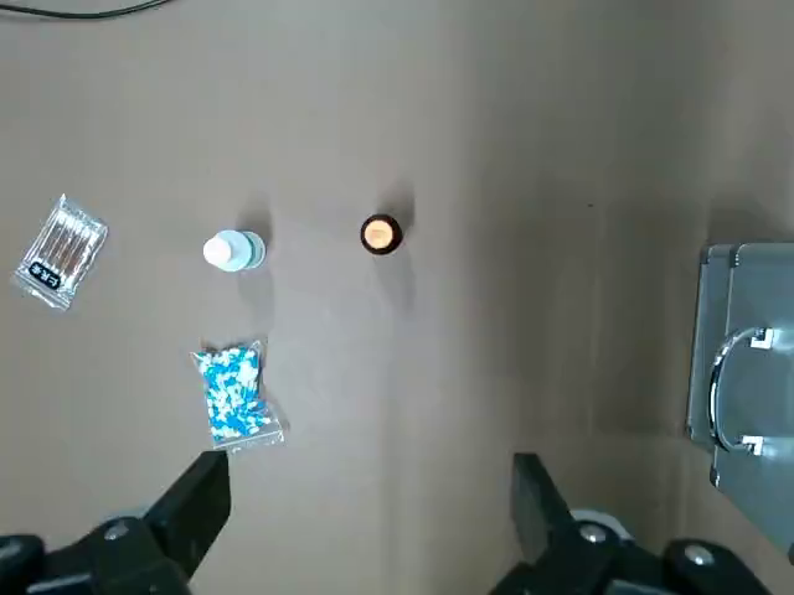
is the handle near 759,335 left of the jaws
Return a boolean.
False
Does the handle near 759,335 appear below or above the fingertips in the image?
Above
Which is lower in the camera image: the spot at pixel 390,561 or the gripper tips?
The spot at pixel 390,561
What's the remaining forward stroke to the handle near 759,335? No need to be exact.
27 cm
